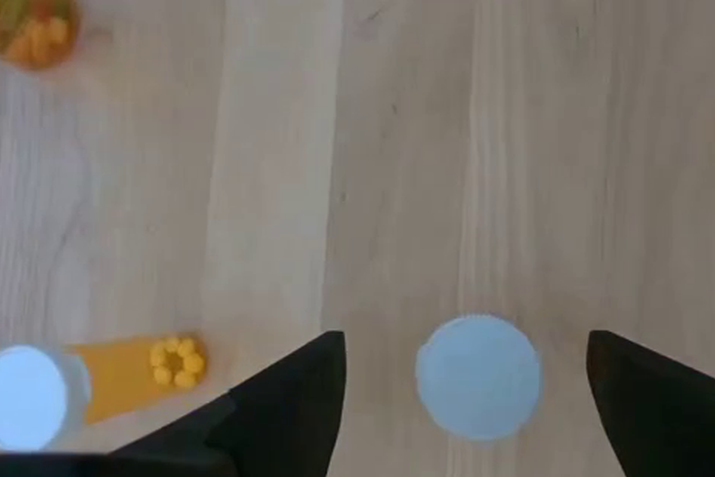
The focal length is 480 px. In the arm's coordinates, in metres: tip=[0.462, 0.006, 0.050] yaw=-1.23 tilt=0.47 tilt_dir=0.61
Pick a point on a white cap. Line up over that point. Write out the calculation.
White cap: pixel (478, 378)
Where the gripper would land: (470, 354)
Gap right in the picture ~ 0.003 m
Gap up in the picture ~ -0.004 m
Picture right, in the arm's axes = (cos(yaw), sin(yaw)) = (cos(-1.23), sin(-1.23)) = (0.334, -0.942)
Picture up, in the arm's axes = (-sin(yaw), cos(yaw)) = (0.942, 0.334)
Move = gap right * picture right + gap up * picture up = 0.003 * (0.334, -0.942) + (-0.004) * (0.942, 0.334) = (-0.003, -0.004) m
Target = tip + move = (0.462, 0.006) + (-0.003, -0.004) = (0.459, 0.002) m
Distance to move = sqrt((-0.003)**2 + (-0.004)**2) = 0.005 m
Lined up before moving (within 0.02 m)? 0.005 < 0.02, so yes
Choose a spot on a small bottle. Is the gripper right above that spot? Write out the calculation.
Small bottle: pixel (25, 30)
Where the gripper would land: (470, 354)
Gap right in the picture ~ -0.161 m
Gap up in the picture ~ 0.113 m
Picture right, in the arm's axes = (cos(yaw), sin(yaw)) = (cos(-1.23), sin(-1.23)) = (0.334, -0.942)
Picture up, in the arm's axes = (-sin(yaw), cos(yaw)) = (0.942, 0.334)
Move = gap right * picture right + gap up * picture up = -0.161 * (0.334, -0.942) + 0.113 * (0.942, 0.334) = (0.053, 0.189) m
Target = tip + move = (0.462, 0.006) + (0.053, 0.189) = (0.515, 0.195) m
Distance to move = sqrt(0.053**2 + 0.189**2) = 0.196 m
Lined up (within 0.02 m)? 0.196 >= 0.02, so no
